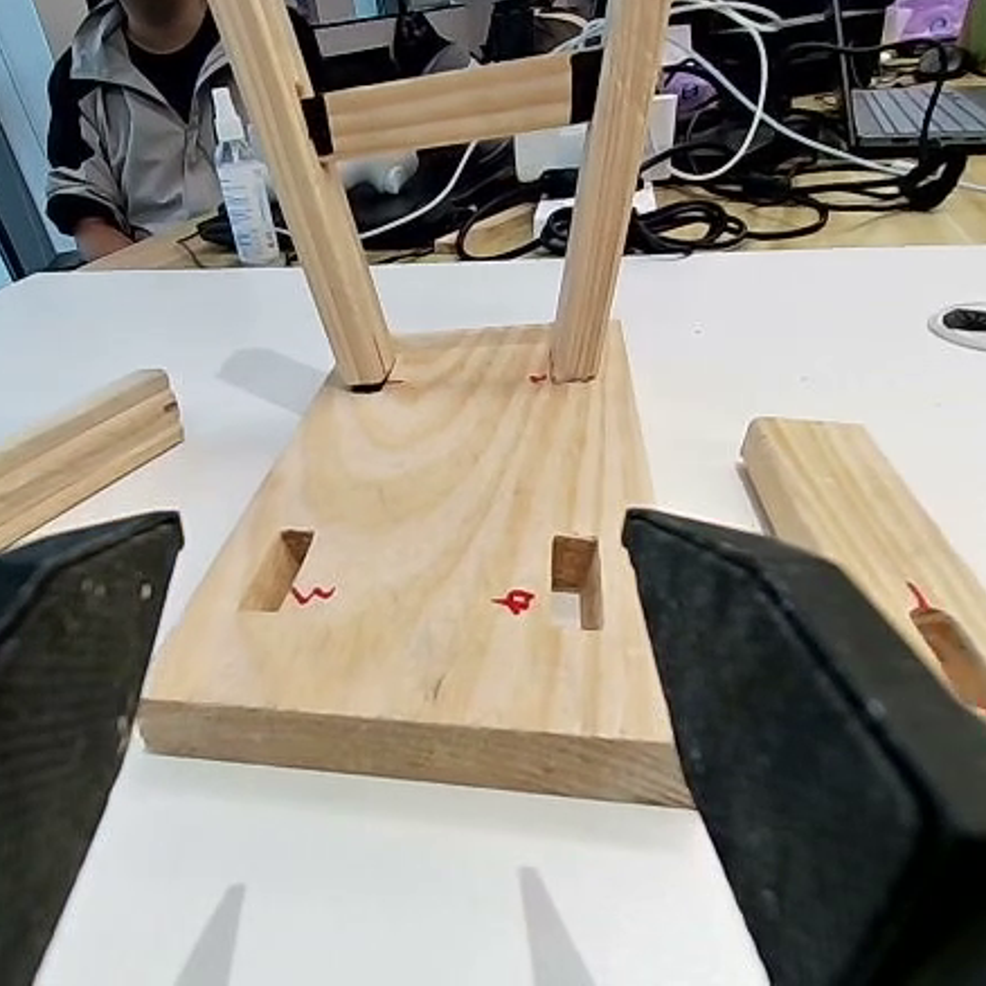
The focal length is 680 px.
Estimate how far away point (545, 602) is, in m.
0.180
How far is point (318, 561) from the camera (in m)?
0.208
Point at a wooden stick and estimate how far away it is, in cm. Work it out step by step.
Location: (588, 278)
Endpoints: (589, 138), (645, 147)
Span in the image = sqrt((645 - 589)^2 + (147 - 138)^2) = 57 px
Real span: about 2.0 cm
Distance from the camera = focal length * real span / span in the image = 680 * 2.0 / 57 = 23.9 cm
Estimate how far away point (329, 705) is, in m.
0.162
